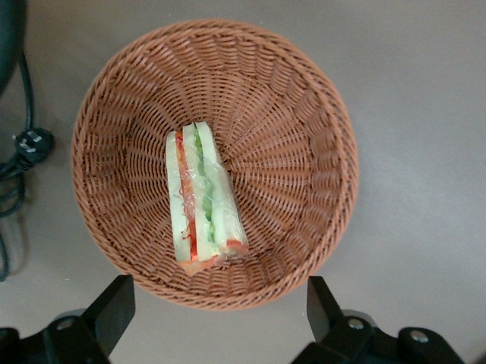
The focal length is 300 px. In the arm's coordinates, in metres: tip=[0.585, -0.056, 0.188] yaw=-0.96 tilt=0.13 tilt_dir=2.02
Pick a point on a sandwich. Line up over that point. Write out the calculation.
Sandwich: pixel (201, 199)
Spot straight below the gripper: (247, 225)
Error right in the picture ~ -0.037 m
Error up in the picture ~ 0.027 m
Picture right, in the arm's axes = (cos(yaw), sin(yaw)) = (cos(-0.96), sin(-0.96)) = (0.574, -0.819)
Picture up, in the arm's axes = (-sin(yaw), cos(yaw)) = (0.819, 0.574)
Move = error right * picture right + error up * picture up = -0.037 * (0.574, -0.819) + 0.027 * (0.819, 0.574) = (0.001, 0.046) m
New position = tip + move = (0.585, -0.056) + (0.001, 0.046) = (0.586, -0.010) m
Distance to move = sqrt(0.001**2 + 0.046**2) = 0.046 m
Lined up before moving (within 0.02 m)? 0.046 >= 0.02, so no
